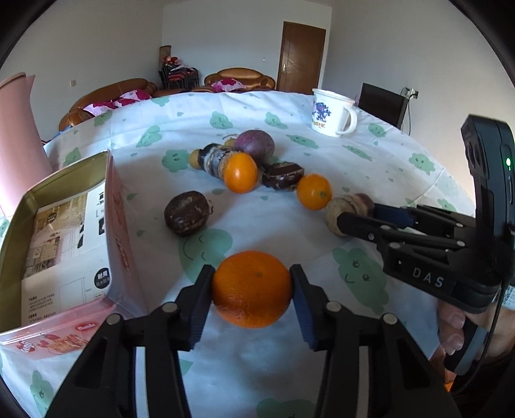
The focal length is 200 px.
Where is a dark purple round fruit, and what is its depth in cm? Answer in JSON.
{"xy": [254, 142], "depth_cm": 21.3}
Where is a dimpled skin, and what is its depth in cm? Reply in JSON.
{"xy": [251, 286], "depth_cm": 9.4}
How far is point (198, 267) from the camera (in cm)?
13.7
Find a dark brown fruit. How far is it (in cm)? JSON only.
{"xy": [188, 211], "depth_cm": 14.7}
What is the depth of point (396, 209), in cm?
14.4
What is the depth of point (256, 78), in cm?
297.5
